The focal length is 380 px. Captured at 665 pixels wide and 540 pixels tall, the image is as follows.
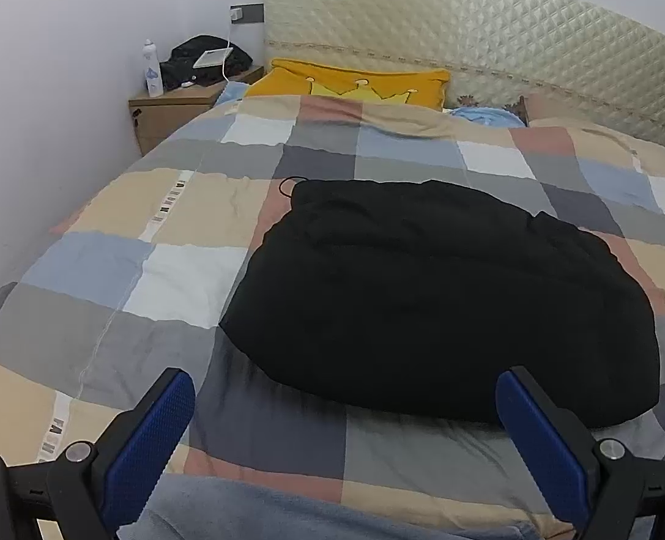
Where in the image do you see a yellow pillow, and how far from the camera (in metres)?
[352,83], 1.071 metres

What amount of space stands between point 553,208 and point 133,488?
0.863 m

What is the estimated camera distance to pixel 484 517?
0.305 m

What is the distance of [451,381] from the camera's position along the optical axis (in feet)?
1.085

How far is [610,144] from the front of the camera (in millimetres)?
841

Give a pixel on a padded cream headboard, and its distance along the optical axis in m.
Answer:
(475, 31), 1.012 m

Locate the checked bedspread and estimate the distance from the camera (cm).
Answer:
(120,227), 64.6 cm

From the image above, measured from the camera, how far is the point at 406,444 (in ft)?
1.223

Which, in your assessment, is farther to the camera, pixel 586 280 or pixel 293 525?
pixel 586 280

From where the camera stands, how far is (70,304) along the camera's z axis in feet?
1.616

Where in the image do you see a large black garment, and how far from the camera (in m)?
(438,300), 0.341 m

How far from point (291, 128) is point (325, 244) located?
0.659 metres

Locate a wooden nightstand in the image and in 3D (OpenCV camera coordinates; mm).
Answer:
(169, 110), at (-600, -573, 1193)

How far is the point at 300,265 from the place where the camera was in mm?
371

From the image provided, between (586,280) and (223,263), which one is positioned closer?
(586,280)

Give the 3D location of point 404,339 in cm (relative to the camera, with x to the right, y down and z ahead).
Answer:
(6.5, 6.4, 33.4)

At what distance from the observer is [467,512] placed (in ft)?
1.020

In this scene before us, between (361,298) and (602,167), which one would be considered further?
(602,167)

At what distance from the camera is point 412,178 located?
0.790m

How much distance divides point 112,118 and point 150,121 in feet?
0.515

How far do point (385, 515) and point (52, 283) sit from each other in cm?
61.3

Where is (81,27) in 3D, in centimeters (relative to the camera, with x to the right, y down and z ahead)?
(-84.7, -79.2, 84.3)
